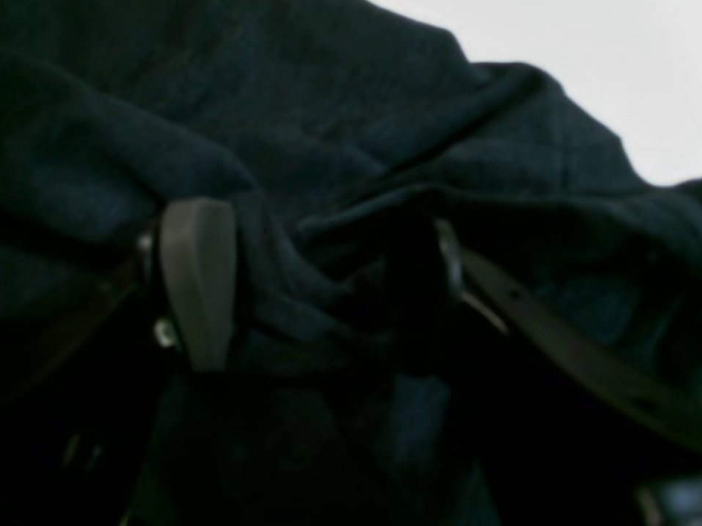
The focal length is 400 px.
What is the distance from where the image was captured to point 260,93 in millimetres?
118

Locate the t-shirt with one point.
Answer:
[355, 109]

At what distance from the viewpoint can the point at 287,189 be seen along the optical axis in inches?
4.37

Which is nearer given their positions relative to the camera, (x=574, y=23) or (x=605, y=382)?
(x=605, y=382)

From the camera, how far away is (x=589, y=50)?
12.8cm

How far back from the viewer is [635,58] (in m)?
0.129

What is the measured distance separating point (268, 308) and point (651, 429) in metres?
0.077

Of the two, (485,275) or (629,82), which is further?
(629,82)

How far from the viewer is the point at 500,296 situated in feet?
0.249

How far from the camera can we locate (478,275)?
8.2cm

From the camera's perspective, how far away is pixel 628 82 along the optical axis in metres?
0.128

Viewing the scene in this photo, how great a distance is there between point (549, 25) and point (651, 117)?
0.041 metres

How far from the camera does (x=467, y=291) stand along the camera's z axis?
0.265 ft

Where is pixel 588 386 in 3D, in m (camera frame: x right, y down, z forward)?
(0.032, 0.017, 0.058)

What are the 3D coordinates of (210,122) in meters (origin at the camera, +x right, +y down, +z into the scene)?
(-0.042, -0.042, 0.115)

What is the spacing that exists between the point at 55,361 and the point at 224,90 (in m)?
0.090

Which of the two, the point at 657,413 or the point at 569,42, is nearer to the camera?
the point at 657,413

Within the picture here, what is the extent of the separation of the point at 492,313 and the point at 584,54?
10.1 centimetres
